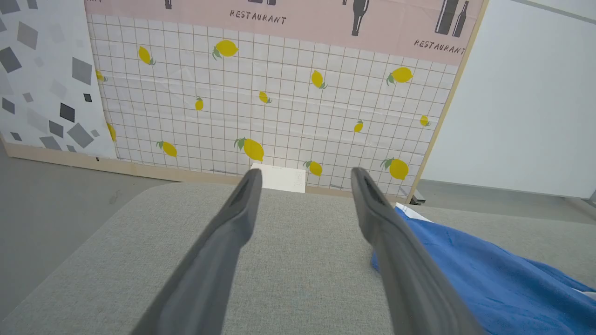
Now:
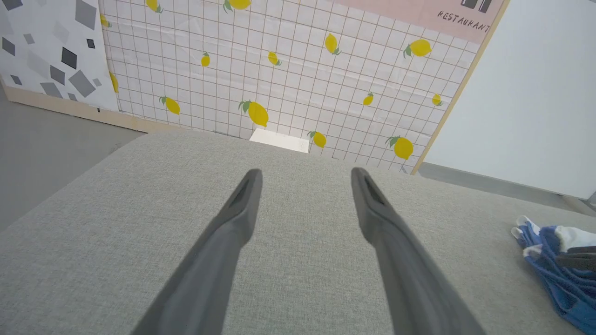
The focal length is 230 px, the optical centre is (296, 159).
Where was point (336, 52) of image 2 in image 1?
[322, 86]
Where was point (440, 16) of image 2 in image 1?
[417, 44]
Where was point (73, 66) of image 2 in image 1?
[71, 119]
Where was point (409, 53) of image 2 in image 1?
[391, 80]
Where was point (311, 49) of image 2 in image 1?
[298, 86]
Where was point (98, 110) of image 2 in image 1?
[96, 159]
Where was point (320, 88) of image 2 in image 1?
[311, 120]
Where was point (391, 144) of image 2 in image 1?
[386, 166]
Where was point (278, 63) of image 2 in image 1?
[269, 101]
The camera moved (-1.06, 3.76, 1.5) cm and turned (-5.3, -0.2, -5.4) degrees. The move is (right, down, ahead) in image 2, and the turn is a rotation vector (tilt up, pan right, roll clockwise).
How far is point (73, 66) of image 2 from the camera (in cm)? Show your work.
Match in image 1: (71, 119)
Lens distortion: too large to triangulate
Depth by eye: about 84.8 cm
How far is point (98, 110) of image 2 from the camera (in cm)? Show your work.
Match in image 1: (96, 159)
Lens distortion: small
Without the rotation = (96, 159) rotated by (5.3, 0.2, 5.4) degrees = (98, 119)
Parallax in y = 119 - 110 = 9 px, too small to triangulate
Depth by eye: about 94.8 cm
